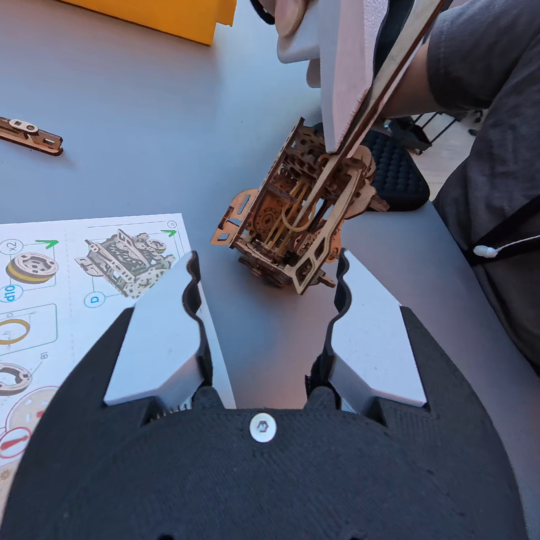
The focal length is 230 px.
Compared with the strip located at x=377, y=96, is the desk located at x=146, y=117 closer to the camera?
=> No.
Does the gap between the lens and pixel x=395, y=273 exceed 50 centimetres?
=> No.
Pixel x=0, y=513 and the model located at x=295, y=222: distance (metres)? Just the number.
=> 0.168
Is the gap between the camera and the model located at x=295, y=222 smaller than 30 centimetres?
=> Yes.
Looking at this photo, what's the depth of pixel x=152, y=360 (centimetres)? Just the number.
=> 6.9
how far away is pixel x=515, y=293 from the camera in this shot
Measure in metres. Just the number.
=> 0.269
